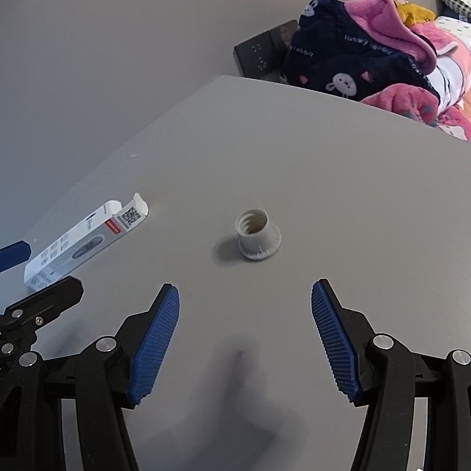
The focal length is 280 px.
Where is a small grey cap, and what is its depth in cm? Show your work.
Pixel: (258, 235)
Edge pixels: (245, 211), (268, 257)
Size in pixels = √((268 - 245)² + (257 - 211)²) = 51 px
True size ≈ 3.7 cm
Depth = focal length × true size / size in pixels = 280 × 3.7 / 51 = 20.3 cm
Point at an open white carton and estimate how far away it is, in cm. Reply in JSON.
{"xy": [87, 244], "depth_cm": 25.4}
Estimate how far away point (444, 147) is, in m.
0.214
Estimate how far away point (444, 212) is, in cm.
17.8
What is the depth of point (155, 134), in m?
0.388
